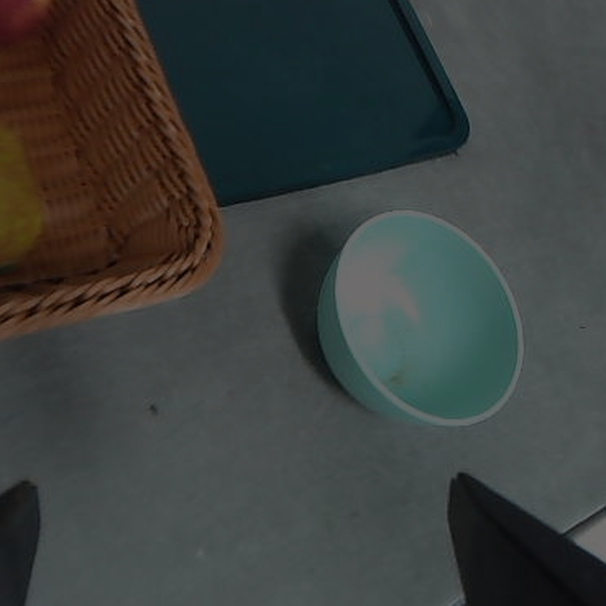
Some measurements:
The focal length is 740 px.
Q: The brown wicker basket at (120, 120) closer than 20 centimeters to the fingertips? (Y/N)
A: N
